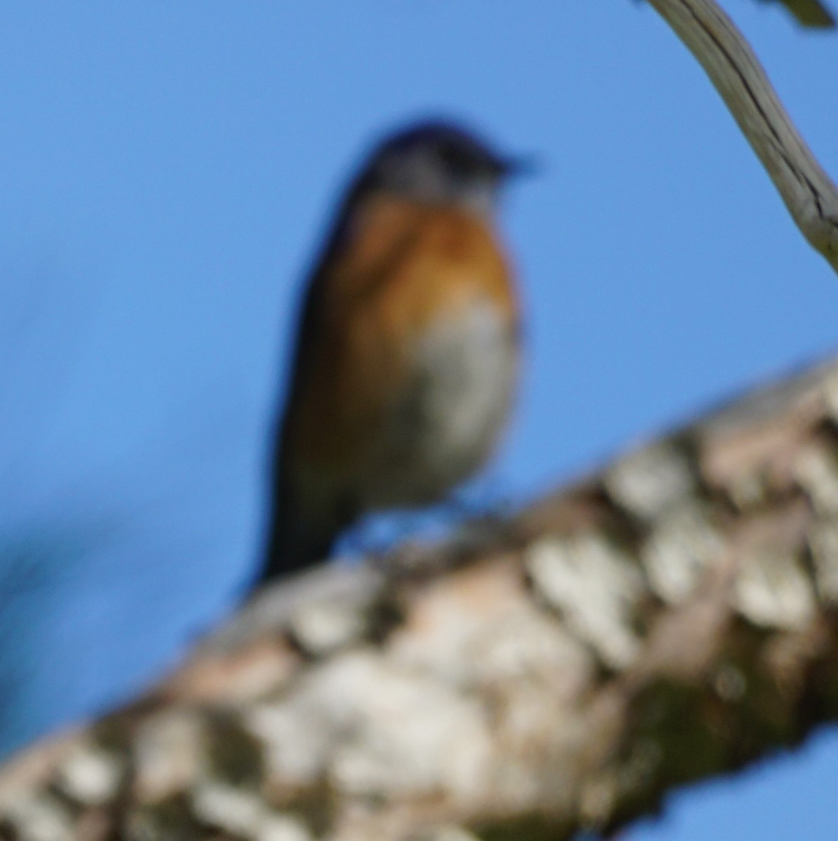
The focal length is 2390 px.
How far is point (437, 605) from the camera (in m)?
0.389
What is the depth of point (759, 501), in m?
0.382
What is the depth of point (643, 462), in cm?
38.0
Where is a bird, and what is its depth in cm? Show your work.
Location: (398, 345)
Edges: (320, 560), (468, 130)
Size in pixels = √((468 - 320)² + (560 - 130)²) = 455 px
Physical size ≈ 12.5 cm
Depth = focal length · physical size / size in pixels = 2390 · 12.5 / 455 = 65.7 cm
